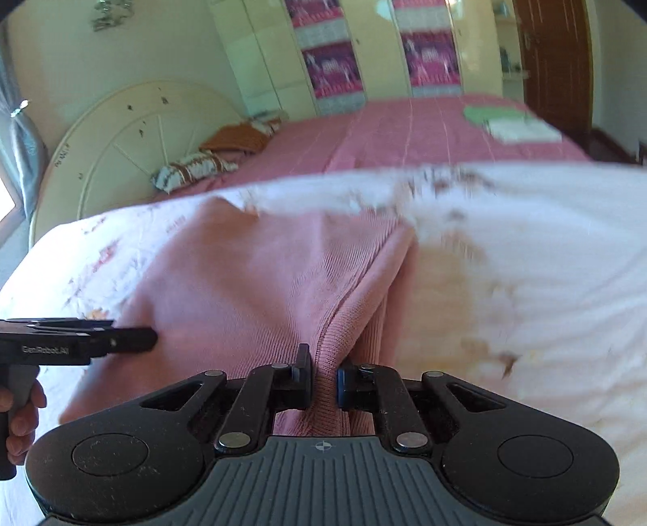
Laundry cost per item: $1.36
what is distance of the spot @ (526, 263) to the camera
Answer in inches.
7.7 inches.
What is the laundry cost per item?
The laundry cost is $1.36 per item.
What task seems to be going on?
A gripper seems to be handling or folding a pink knitted garment or cloth.
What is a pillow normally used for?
Resting the head
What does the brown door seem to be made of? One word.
Wood
